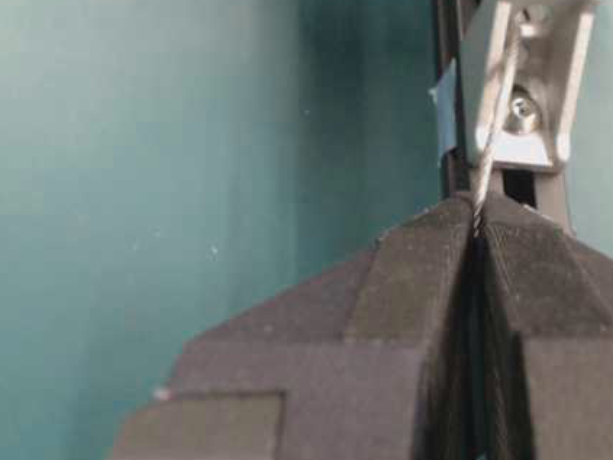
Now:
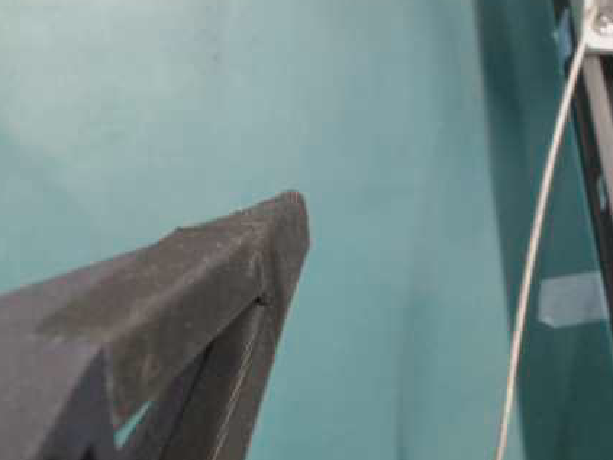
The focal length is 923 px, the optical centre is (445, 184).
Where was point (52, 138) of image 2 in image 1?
out of view
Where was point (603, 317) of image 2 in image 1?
out of view
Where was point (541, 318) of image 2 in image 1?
out of view
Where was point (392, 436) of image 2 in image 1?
out of view
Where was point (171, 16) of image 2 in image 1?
out of view
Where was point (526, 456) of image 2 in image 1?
out of view
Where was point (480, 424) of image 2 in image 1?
out of view
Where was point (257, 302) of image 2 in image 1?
on the gripper
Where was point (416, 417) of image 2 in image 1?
out of view
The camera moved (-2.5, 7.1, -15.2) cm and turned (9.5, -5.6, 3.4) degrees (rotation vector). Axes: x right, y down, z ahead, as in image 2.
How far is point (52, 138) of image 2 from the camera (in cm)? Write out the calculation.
Same point in image 1: out of view, so can't triangulate
Depth by eye ≈ 31.4 cm
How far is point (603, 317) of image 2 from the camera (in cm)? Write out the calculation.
Same point in image 1: out of view, so can't triangulate
Depth by eye ≈ 30.4 cm
